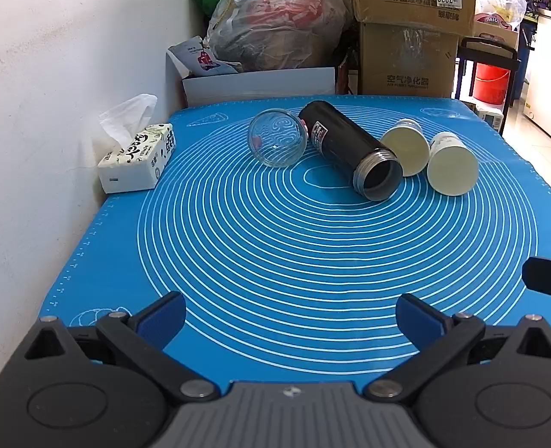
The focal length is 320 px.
Prompt: Let me know the depth of pixel (153, 61). Use centimeters.
Response: 58.7 centimetres

Prompt: How far from the camera would you say the black flask near (354, 154) is (centimeters)?
Response: 35.4 centimetres

Prompt: Looking at this photo, is the blue mat near (291, 248) or the tissue box near (137, 156) farther from where the picture was taken?
Response: the tissue box

Prompt: Need the closer of pixel (370, 88) and the white wall near (35, 89) to the camera.
Response: the white wall near (35, 89)

